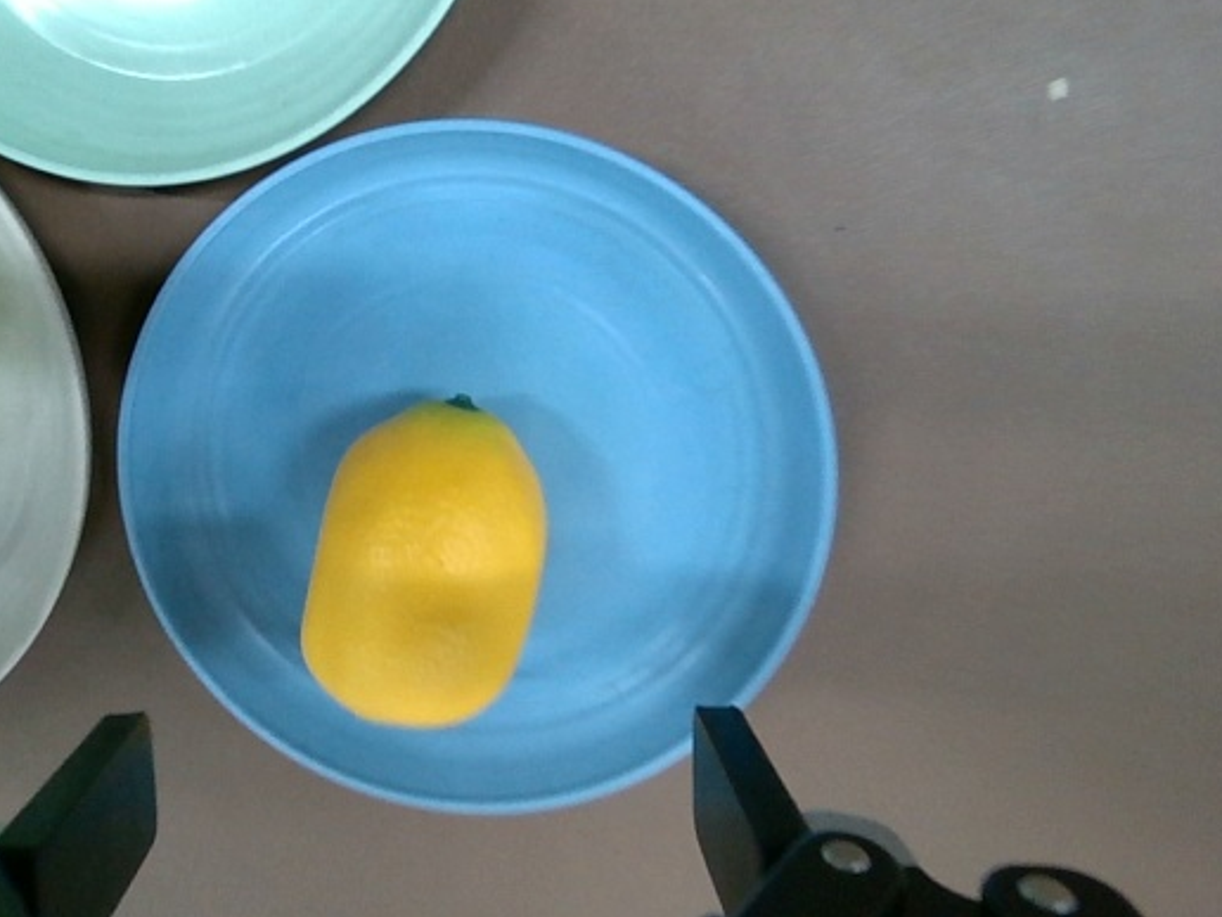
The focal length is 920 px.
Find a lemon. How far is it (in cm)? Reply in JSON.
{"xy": [434, 524], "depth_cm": 21.7}
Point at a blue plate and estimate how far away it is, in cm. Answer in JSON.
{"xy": [517, 268], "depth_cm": 25.1}
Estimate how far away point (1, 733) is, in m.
0.310
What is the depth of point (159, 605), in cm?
26.1
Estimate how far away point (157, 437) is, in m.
0.256
